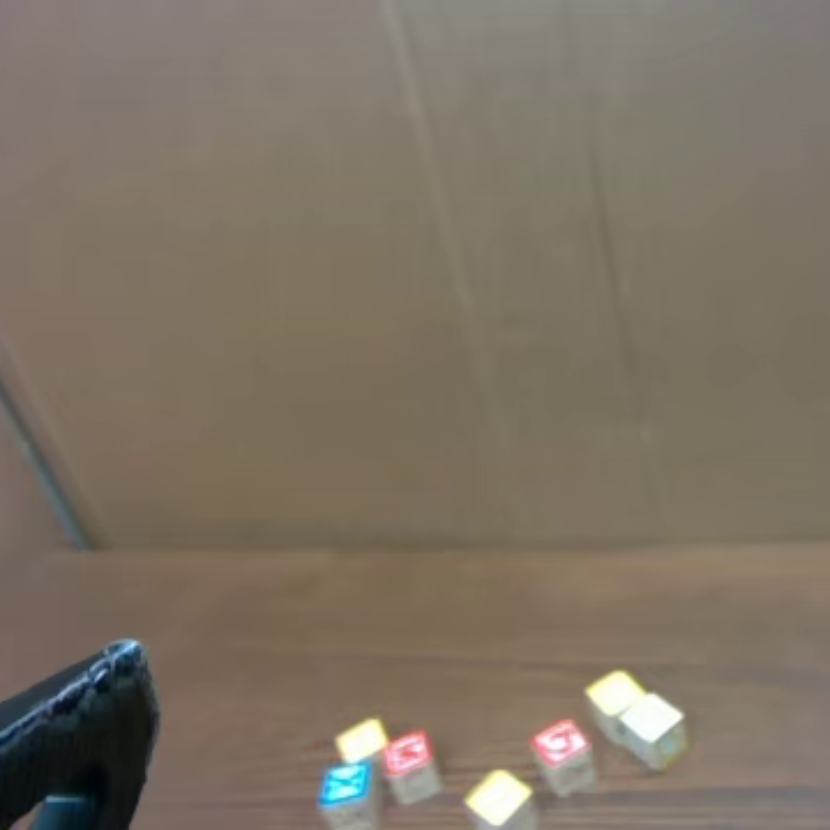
The direction the whitish block @ (653,718) must move sideways to be horizontally centred in the image is left.
For the numeral cube @ (346,794) to get to the whitish block @ (653,718), it must be dragged across the image to the right.
